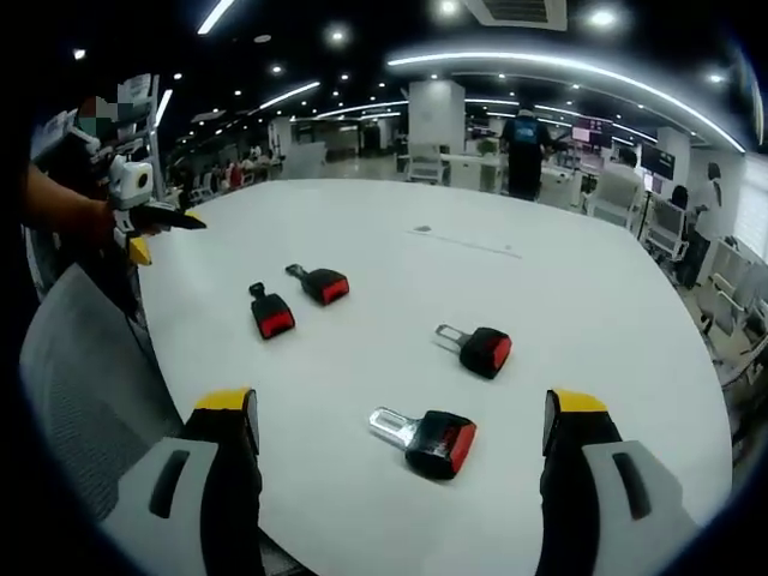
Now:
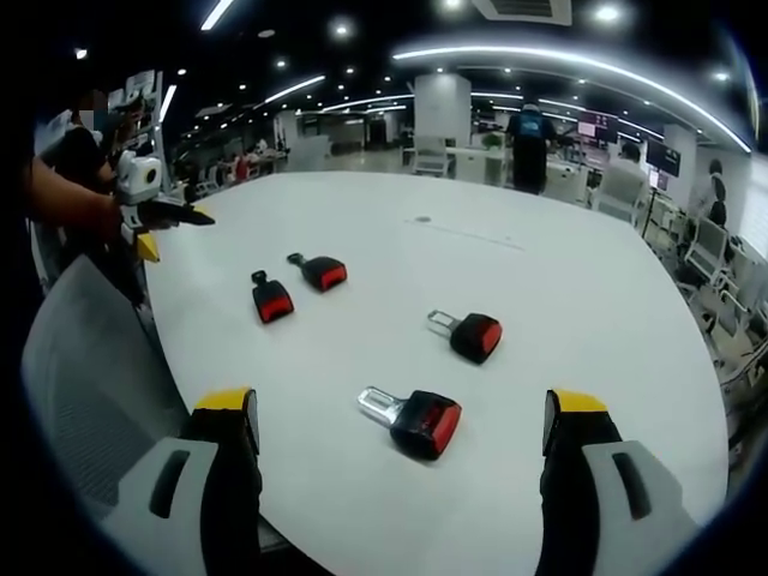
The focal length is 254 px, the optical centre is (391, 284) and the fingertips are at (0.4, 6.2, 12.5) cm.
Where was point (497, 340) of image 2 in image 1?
[507, 353]
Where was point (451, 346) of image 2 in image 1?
[461, 361]
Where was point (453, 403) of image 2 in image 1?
[468, 422]
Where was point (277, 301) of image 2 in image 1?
[278, 316]
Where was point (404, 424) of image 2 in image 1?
[420, 446]
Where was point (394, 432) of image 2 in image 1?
[409, 454]
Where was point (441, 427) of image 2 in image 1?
[457, 448]
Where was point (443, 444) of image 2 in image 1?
[459, 464]
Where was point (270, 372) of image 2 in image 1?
[272, 388]
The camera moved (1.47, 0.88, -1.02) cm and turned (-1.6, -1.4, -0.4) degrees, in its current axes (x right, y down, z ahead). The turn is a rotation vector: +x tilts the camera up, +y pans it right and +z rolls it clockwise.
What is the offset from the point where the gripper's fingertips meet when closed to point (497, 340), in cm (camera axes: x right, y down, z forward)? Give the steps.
Match in image 1: (507, 353)
Lens distortion: too large to triangulate
Estimated depth ~ 27.8 cm
Right of the camera ~ 12.6 cm
Down from the camera ~ 6.7 cm
From the fingertips = (right, down, depth) - fingertips = (12.6, 6.7, 27.8) - (0.4, 6.2, 12.5) = (12.2, 0.5, 15.3) cm
Would the fingertips close on that exact spot? no
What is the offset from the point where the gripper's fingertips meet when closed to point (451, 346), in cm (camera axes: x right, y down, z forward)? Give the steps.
Match in image 1: (461, 361)
Lens distortion: small
Without the rotation = (461, 361) rotated by (1.6, 1.4, 0.4) degrees = (467, 354)
Parallax in x = 467 - 451 = 16 px
Pixels from centre = 467 - 391 = 76 px
Depth = (focal length * move right - pixels from centre * move ahead) / parallax = (254 * 1.47 - 76 * (-1.02)) / 16 = (373.38 - (-77.52)) / 16 = 450.9 / 16 = 28.2 cm
Right of the camera ~ 7.0 cm
Down from the camera ~ 7.2 cm
From the fingertips = (right, down, depth) - fingertips = (7.0, 7.2, 28.2) - (0.4, 6.2, 12.5) = (6.6, 1.0, 15.7) cm
Would the fingertips close on that exact spot? no
